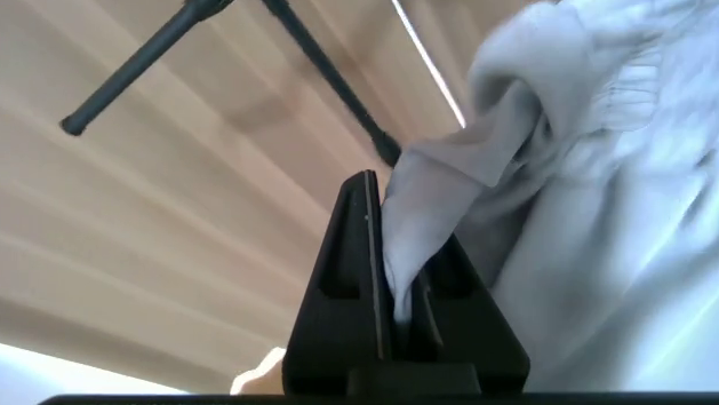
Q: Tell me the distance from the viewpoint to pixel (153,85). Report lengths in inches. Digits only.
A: 25.2
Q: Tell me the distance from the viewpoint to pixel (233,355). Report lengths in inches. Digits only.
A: 52.3
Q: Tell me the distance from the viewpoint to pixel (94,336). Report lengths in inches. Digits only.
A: 43.9
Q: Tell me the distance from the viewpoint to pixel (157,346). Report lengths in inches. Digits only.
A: 47.6
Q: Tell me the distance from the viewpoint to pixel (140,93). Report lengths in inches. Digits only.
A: 25.6
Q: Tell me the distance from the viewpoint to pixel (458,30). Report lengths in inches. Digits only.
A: 26.5
